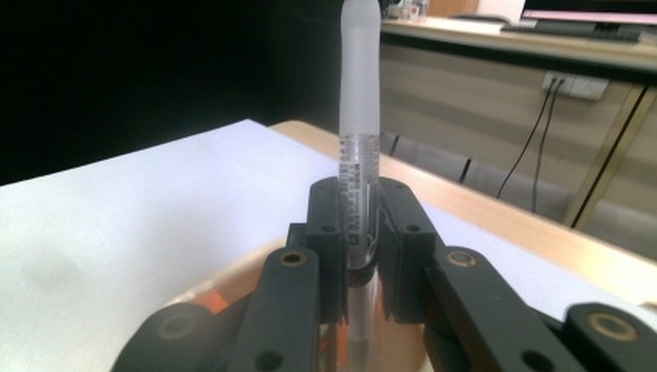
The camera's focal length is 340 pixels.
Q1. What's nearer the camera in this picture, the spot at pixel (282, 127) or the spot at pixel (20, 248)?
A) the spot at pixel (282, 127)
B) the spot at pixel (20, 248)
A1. B

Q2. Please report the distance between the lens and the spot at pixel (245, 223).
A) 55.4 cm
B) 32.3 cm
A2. B

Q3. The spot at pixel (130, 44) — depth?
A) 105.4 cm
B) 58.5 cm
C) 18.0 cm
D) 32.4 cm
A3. B

